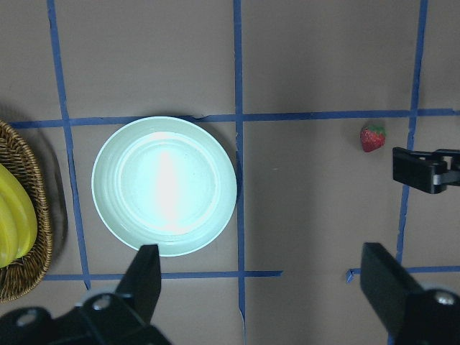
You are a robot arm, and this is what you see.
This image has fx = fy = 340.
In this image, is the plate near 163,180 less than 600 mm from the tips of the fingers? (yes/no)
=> yes
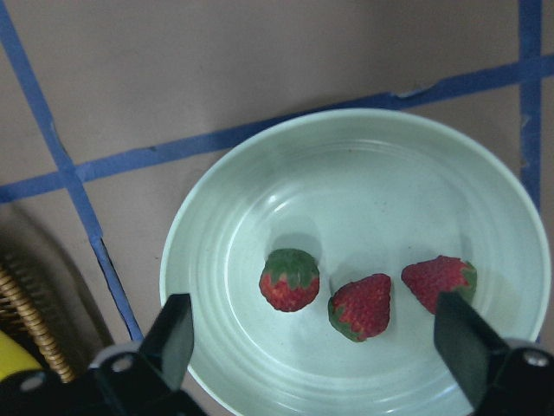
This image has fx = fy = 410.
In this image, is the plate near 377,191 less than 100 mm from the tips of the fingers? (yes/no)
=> yes
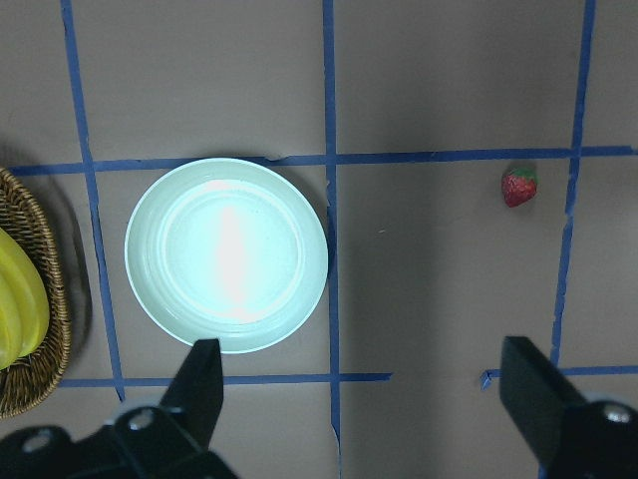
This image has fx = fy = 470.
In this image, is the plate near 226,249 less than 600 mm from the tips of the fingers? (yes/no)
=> yes
